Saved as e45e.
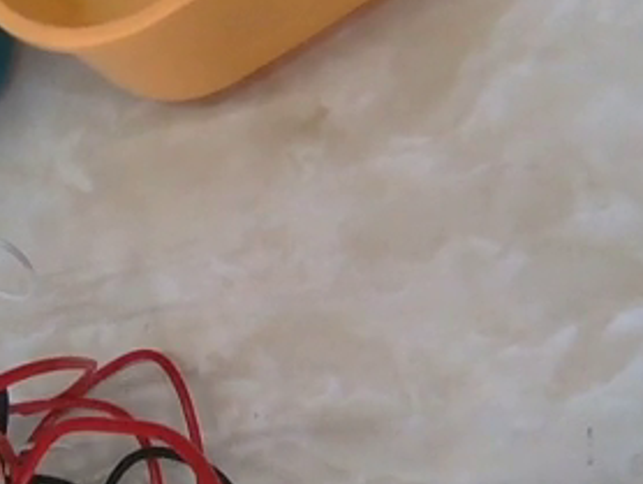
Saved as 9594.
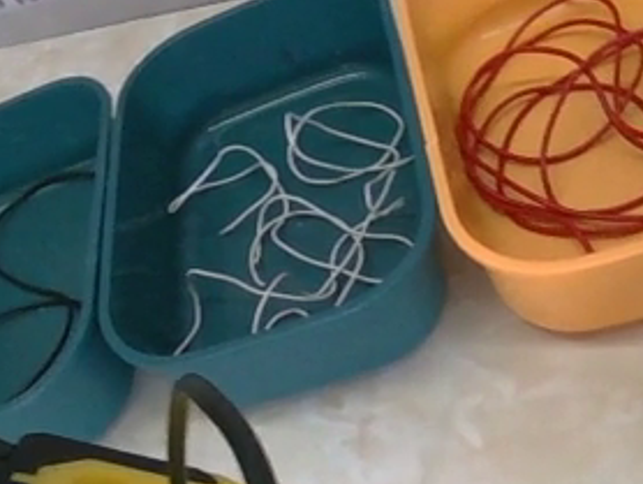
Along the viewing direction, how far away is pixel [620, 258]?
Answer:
0.336 meters
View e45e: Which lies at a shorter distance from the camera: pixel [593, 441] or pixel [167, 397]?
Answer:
Pixel [593, 441]
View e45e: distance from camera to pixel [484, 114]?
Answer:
0.280 meters
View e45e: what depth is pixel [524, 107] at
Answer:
0.277 meters
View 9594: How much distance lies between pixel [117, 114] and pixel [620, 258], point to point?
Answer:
0.299 meters
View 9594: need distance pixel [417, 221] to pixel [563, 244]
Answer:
0.076 meters
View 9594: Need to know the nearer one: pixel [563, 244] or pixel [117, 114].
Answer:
Pixel [563, 244]
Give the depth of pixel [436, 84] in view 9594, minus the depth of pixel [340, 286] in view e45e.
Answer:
0.202 meters
